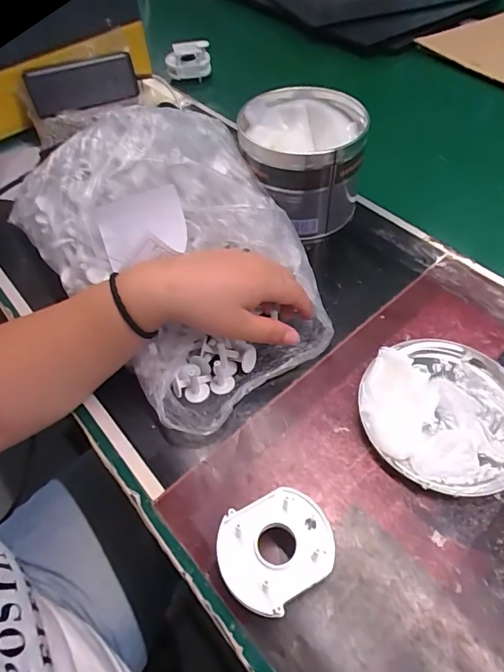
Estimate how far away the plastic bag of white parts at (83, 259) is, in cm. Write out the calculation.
Edge pixels: (87, 127), (272, 378)
True size: about 27.9 cm
Size in the image = sqrt((272 - 87)^2 + (378 - 127)^2) = 312 px
Focal length: about 440 px
Depth = focal length * true size / size in the image = 440 * 27.9 / 312 = 39.3 cm
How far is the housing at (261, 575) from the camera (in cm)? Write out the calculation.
Edge pixels: (281, 486), (281, 618)
True size: about 8.4 cm
Size in the image = 618 - 486 = 132 px
Depth = focal length * true size / size in the image = 440 * 8.4 / 132 = 28.0 cm
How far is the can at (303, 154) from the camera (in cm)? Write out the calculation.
Edge pixels: (303, 86), (303, 241)
True size: about 16.8 cm
Size in the image = 241 - 86 = 155 px
Depth = focal length * true size / size in the image = 440 * 16.8 / 155 = 47.7 cm
